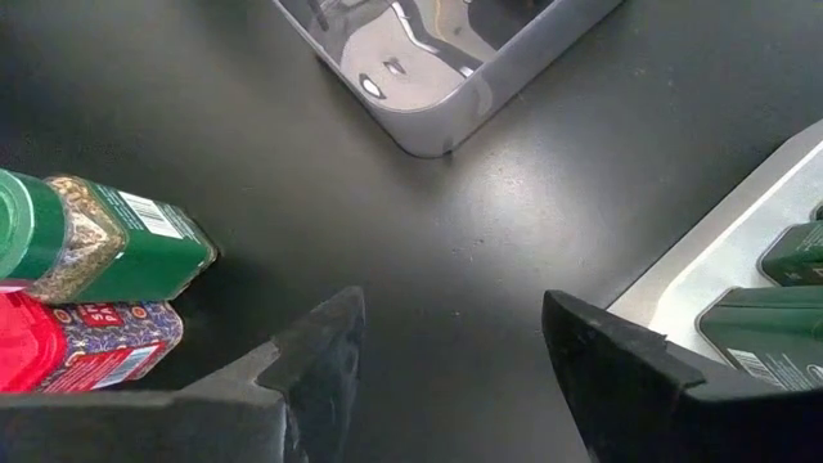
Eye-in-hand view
Q1. What left-right and up-down translation of the end effector aligns it with the red lid @ column 32, row 338, leaving depth alone, in inches?
A1. Translate 6.5 in to the left and 1.7 in down.

